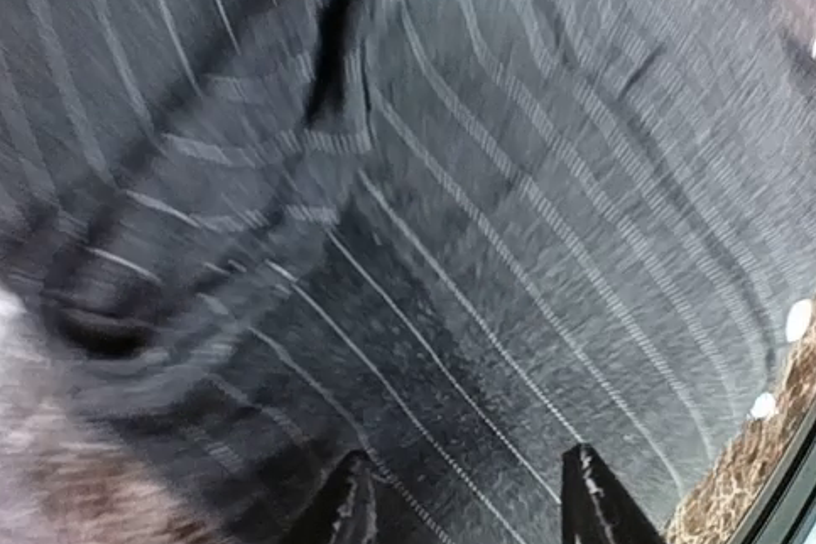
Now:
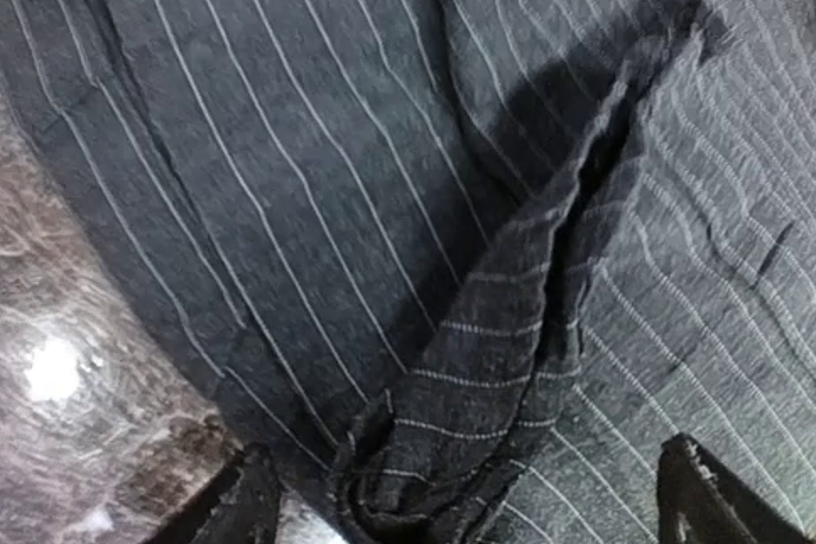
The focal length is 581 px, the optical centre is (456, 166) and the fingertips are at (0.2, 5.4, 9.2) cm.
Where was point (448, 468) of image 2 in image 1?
[178, 263]
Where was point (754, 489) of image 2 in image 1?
[635, 375]
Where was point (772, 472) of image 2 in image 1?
[661, 350]
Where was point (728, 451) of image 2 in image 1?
[597, 314]
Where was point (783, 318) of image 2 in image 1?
[660, 149]
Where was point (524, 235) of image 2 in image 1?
out of view
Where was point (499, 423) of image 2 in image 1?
[254, 202]
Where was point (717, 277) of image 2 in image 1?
[570, 83]
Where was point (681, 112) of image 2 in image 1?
out of view
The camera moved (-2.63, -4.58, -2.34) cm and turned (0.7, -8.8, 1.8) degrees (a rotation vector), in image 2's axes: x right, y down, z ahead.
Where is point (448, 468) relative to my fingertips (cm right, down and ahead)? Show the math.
Same point in image 1: (178, 263)
Lens distortion: too large to triangulate
Estimated depth ≈ 11.0 cm
Right of the camera ≈ -0.2 cm
Down from the camera ≈ 6.3 cm
Offset = (right, down, depth) − fingertips = (-0.2, 6.3, 11.0) − (0.2, 5.4, 9.2) = (-0.4, 0.9, 1.8) cm
Would the fingertips close on that exact spot? maybe
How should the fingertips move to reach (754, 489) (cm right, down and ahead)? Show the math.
Same point in image 1: (635, 375)
Lens distortion: too large to triangulate
Estimated depth ≈ 12.6 cm
Right of the camera ≈ 8.1 cm
Down from the camera ≈ 8.7 cm
Offset = (right, down, depth) − fingertips = (8.1, 8.7, 12.6) − (0.2, 5.4, 9.2) = (7.9, 3.3, 3.4) cm
Would the fingertips close on that exact spot? no
